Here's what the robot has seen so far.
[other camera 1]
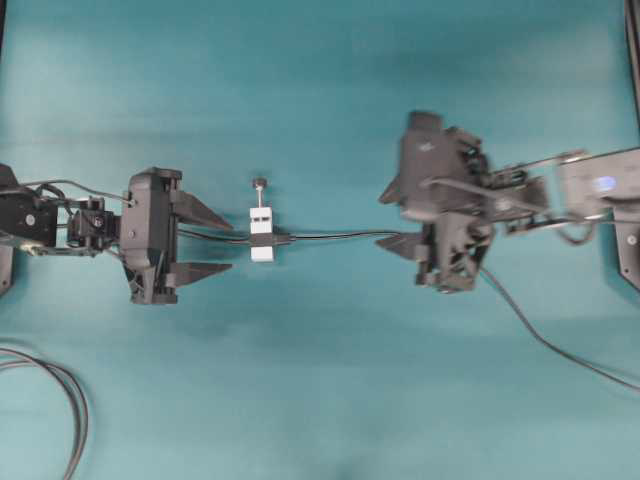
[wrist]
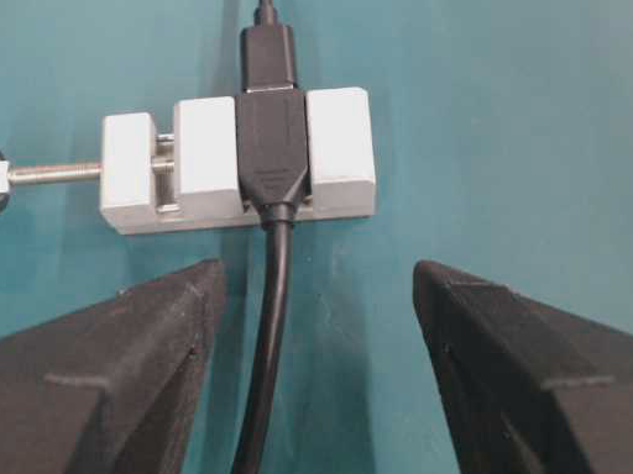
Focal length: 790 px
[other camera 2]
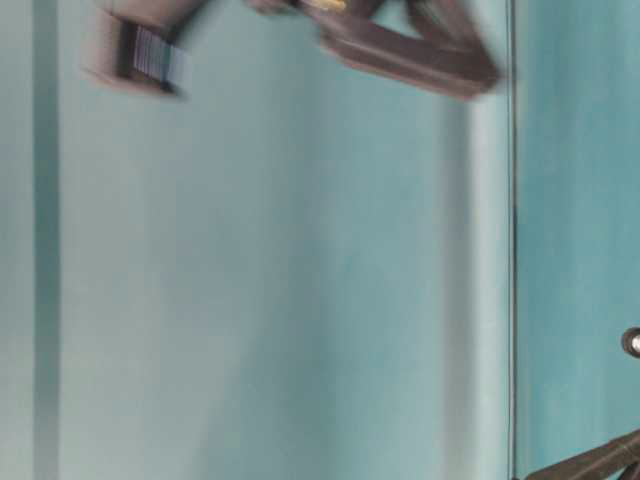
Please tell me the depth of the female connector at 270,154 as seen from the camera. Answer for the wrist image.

18.3 cm

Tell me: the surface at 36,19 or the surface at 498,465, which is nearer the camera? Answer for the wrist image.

the surface at 498,465

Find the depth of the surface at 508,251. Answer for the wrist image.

19.6 cm

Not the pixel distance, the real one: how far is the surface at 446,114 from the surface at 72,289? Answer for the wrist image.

10.8 cm

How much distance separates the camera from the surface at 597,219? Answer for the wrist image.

19.8 cm

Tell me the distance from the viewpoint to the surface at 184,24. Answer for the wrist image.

22.4 cm

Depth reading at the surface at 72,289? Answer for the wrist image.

19.6 cm

